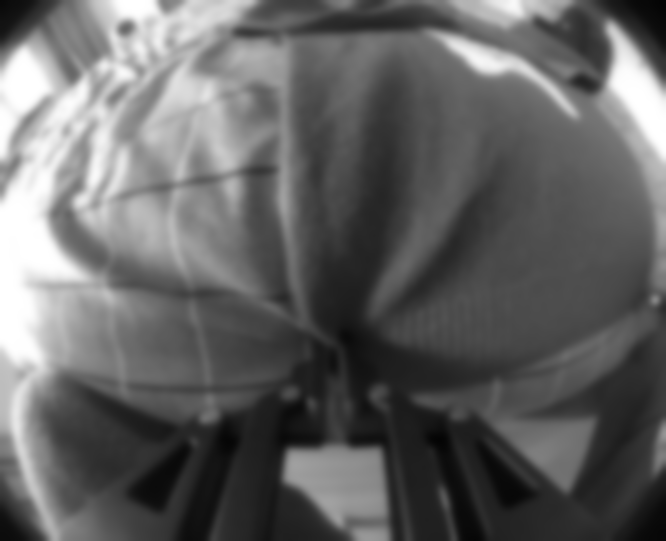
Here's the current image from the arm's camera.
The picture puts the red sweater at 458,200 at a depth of 0.08 m.
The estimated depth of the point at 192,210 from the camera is 0.08 m.
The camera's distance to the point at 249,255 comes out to 0.08 m.
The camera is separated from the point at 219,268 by 0.08 m.
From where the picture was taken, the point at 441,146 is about 0.08 m away.
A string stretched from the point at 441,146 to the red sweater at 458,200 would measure 0.02 m.
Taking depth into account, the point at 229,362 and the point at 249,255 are 0.04 m apart.
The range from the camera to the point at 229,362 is 0.08 m.
